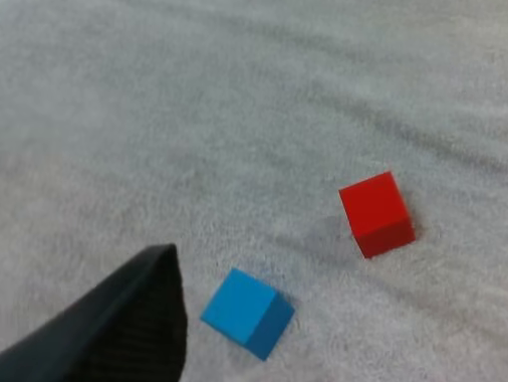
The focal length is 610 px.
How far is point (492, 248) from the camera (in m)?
0.41
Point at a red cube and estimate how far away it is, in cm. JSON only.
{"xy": [377, 214], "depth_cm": 40.1}
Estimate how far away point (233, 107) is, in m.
0.53
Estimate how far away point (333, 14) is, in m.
0.56
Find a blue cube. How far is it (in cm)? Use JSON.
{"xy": [247, 313], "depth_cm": 38.3}
